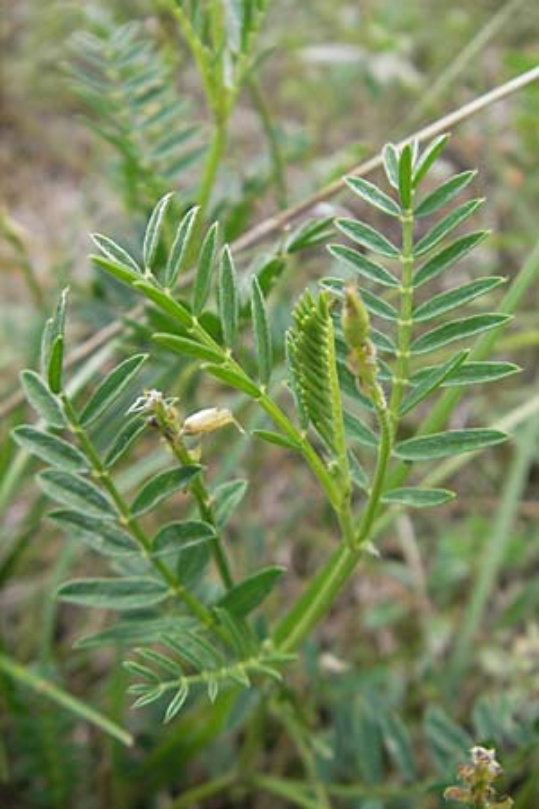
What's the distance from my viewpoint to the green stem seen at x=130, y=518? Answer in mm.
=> 298 mm
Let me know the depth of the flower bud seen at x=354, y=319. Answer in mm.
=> 251 mm
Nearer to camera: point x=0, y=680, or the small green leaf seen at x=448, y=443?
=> the small green leaf seen at x=448, y=443
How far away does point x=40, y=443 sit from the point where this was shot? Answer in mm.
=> 294 mm
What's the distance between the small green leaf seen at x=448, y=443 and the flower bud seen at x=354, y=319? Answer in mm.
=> 40 mm
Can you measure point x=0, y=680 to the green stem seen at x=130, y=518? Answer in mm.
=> 83 mm
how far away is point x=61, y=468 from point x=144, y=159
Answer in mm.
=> 122 mm
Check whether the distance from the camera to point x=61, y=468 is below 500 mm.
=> yes
